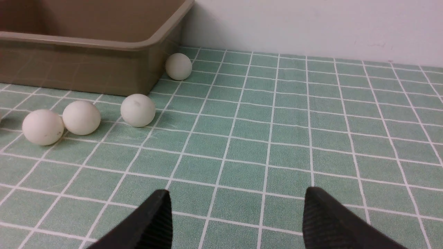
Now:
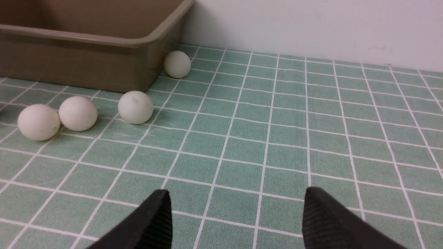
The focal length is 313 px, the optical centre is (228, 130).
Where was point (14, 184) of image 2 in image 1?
[20, 189]
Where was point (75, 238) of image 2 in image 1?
[81, 241]
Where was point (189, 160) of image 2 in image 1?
[192, 161]
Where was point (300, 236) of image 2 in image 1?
[302, 235]
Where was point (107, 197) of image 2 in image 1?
[111, 200]
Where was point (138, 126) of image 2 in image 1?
[141, 129]
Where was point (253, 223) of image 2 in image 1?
[257, 223]
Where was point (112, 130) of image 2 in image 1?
[115, 134]
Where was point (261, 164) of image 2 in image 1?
[264, 163]
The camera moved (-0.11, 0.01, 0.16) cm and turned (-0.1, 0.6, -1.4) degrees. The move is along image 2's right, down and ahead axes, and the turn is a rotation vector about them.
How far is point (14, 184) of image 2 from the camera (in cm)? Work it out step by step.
In image 1: (20, 189)
Lens distortion: small
With the camera's turn undone = (20, 189) rotated by (0.1, -0.6, 1.4) degrees = (14, 184)
Disparity in x = 14 - 14 = 0 px, too small to triangulate
Depth: about 29.1 cm
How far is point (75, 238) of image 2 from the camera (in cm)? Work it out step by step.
In image 1: (81, 241)
Lens distortion: small
With the camera's turn undone = (81, 241) rotated by (0.1, -0.6, 1.4) degrees = (74, 237)
Disparity in x = 74 - 75 = -1 px, too small to triangulate
Depth: about 25.2 cm
